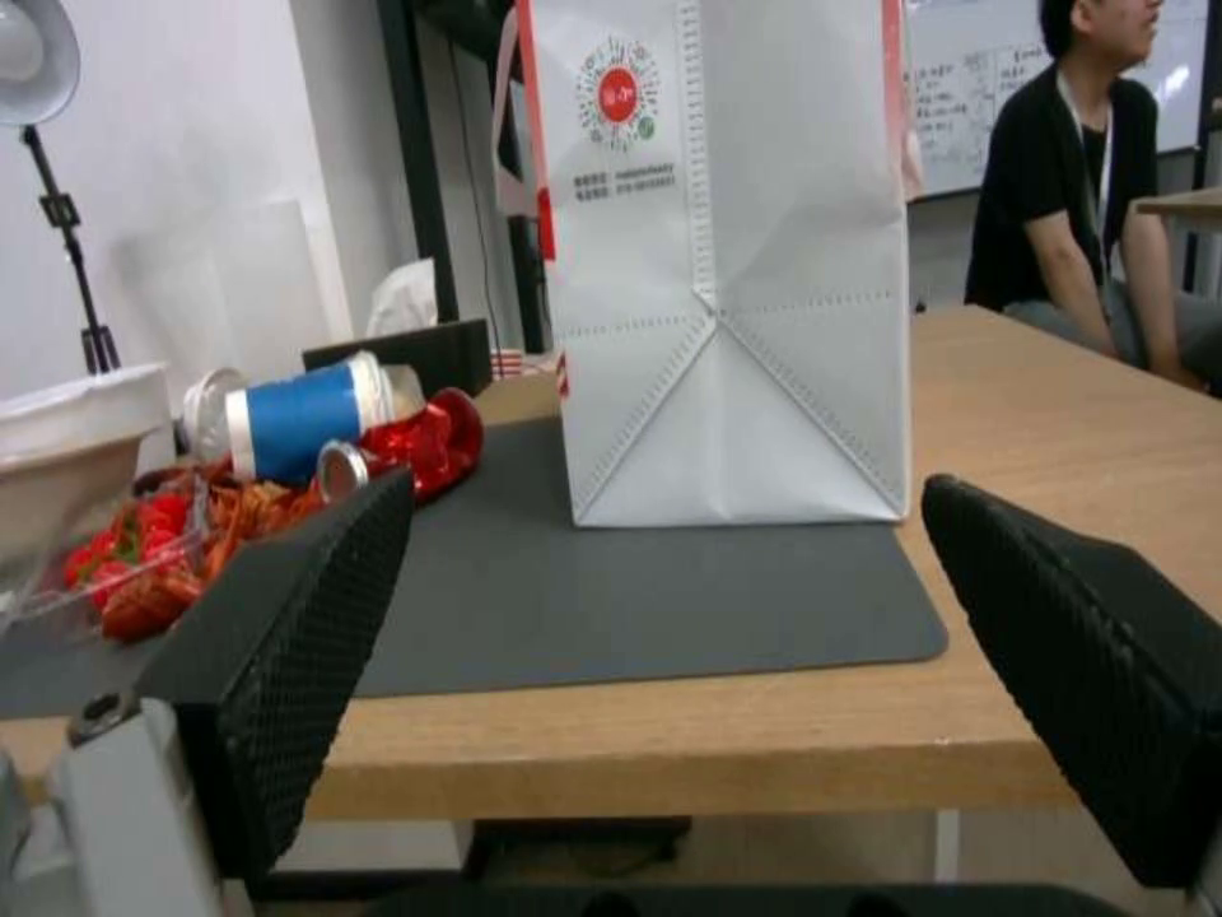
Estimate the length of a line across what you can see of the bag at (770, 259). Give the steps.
Actual span ≈ 18.7 cm
Opposite edges: (546, 264), (906, 256)
Apparent span = √((906 − 546)² + (264 − 256)²) = 360 px
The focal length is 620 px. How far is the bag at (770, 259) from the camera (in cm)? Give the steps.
Distance = focal length × actual span ÷ apparent span = 620 × 18.7 ÷ 360 = 32.2 cm
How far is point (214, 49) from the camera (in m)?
0.82
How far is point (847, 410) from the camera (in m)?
0.31
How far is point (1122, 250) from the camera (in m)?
1.38
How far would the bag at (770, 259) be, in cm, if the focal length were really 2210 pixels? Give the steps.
Distance = focal length × actual span ÷ apparent span = 2210 × 18.7 ÷ 360 = 114.8 cm
